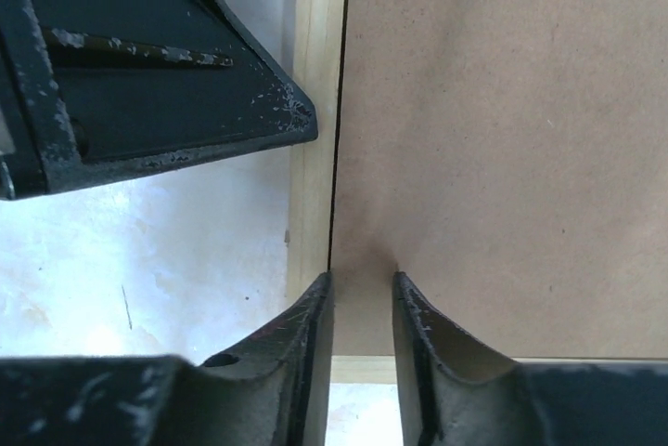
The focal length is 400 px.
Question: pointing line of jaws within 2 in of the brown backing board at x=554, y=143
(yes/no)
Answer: No.

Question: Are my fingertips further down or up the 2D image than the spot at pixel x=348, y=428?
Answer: In the 2D image, the fingertips appear further up.

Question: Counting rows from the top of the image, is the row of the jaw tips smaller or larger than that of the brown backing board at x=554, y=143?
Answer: The row number is larger for the jaw tips.

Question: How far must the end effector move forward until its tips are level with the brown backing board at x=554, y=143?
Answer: 0.037 m or so.

